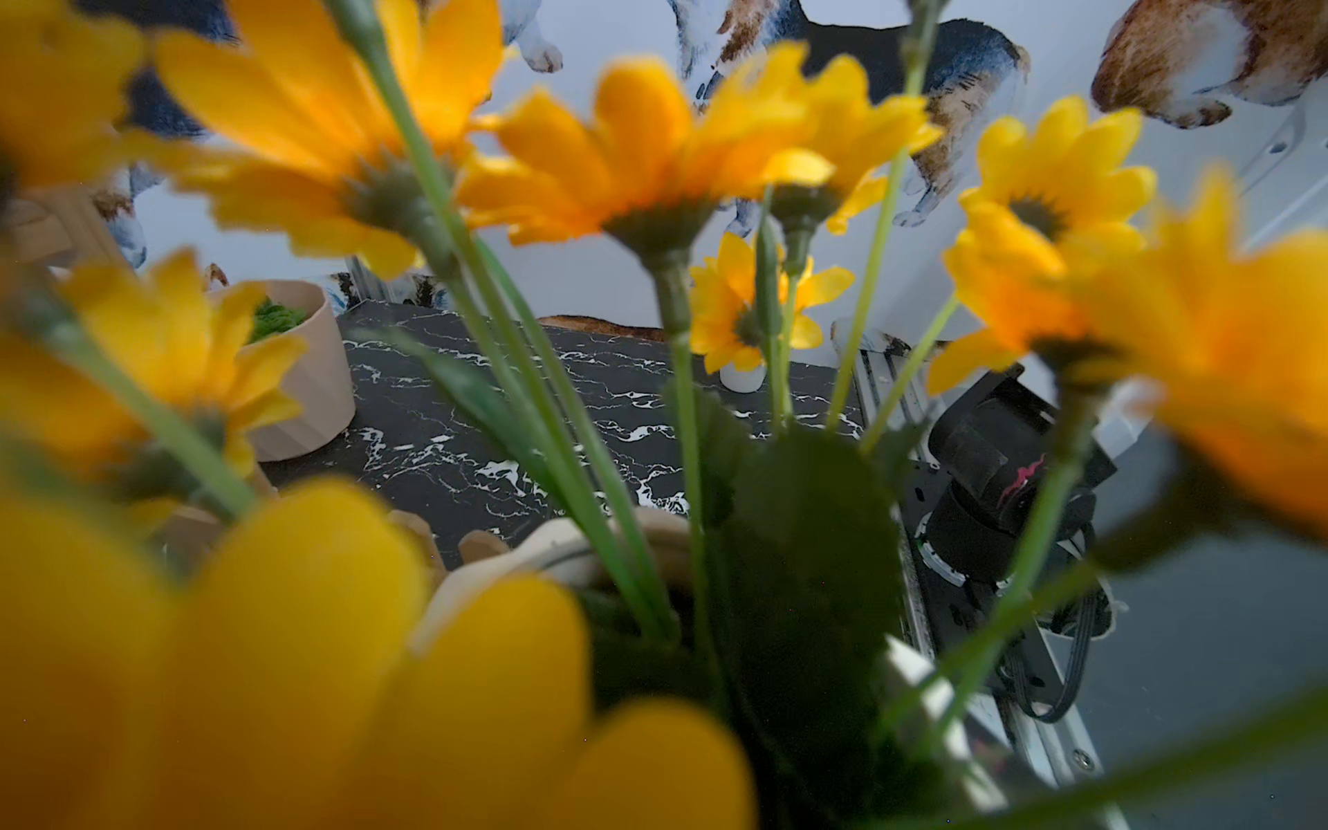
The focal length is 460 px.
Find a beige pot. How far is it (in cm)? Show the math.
Pixel: (315, 382)
Edge pixels: (298, 455), (316, 285)
Span in pixels = sqrt((316 - 298)^2 + (455 - 285)^2) = 171 px
Physical span ≈ 15.6 cm
Depth = focal length * physical span / span in pixels = 460 * 15.6 / 171 = 42.0 cm
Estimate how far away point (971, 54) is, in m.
0.433
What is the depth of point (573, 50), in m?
0.509
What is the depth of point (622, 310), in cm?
67.5
